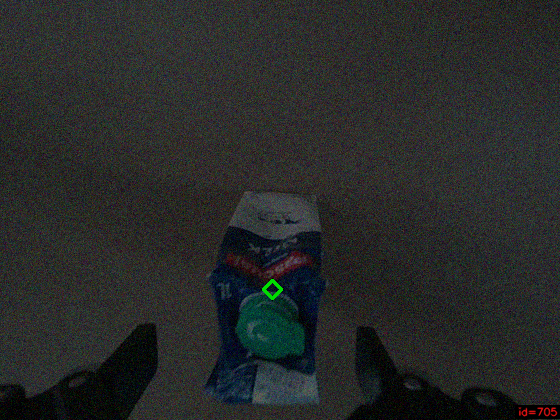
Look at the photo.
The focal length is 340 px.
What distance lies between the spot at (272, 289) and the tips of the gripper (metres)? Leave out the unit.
0.02

